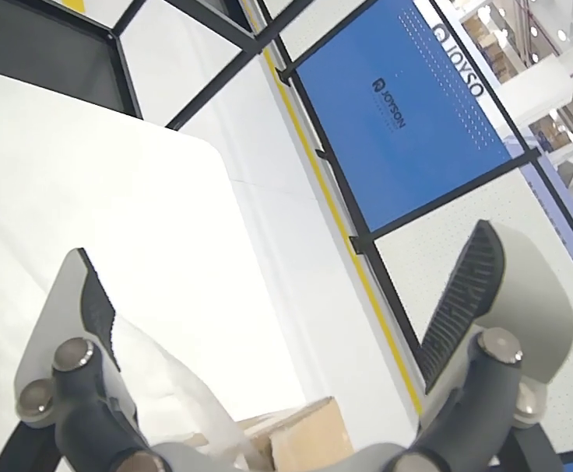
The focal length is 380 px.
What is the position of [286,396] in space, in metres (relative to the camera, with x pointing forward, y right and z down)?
(0.502, -0.005, 0.211)

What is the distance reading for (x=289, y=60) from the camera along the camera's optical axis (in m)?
2.81

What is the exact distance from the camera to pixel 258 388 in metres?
0.47

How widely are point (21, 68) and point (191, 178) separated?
0.47 meters

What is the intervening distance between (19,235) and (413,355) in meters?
2.33

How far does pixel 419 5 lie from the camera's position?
2282 mm

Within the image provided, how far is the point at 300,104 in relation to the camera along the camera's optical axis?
2712 mm

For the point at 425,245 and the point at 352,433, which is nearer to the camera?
the point at 352,433

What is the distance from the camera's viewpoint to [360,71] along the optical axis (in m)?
2.47

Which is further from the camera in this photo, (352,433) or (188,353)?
(352,433)

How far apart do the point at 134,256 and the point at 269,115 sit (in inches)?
80.17

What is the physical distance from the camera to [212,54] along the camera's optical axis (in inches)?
82.02

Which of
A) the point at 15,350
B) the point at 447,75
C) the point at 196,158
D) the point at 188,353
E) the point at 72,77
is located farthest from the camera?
the point at 447,75

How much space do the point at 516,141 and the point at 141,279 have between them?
85.45 inches

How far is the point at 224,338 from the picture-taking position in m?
0.46

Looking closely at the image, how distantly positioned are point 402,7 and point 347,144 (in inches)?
38.24

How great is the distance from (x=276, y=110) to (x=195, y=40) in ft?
2.16

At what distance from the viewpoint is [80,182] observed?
15.84 inches

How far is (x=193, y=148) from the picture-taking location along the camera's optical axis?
576 mm

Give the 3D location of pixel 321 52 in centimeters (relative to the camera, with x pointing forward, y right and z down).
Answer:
(264.4, 22.1, -129.7)

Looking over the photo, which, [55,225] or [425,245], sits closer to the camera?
[55,225]

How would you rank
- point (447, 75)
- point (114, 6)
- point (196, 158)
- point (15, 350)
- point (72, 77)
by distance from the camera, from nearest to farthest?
1. point (15, 350)
2. point (196, 158)
3. point (72, 77)
4. point (114, 6)
5. point (447, 75)

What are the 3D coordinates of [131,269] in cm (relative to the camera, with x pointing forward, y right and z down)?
(40.4, -16.7, 3.9)
